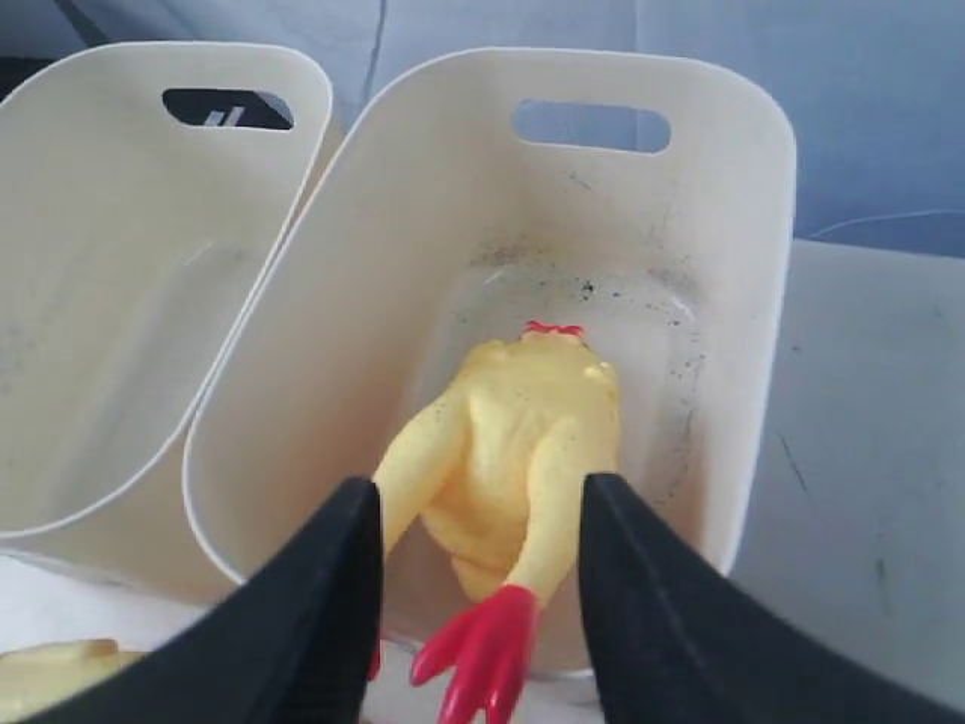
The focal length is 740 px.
the short rubber chicken at [522, 423] left/right of gripper = right
the short rubber chicken at [522, 423] depth along approach from the fingertips = 152 mm
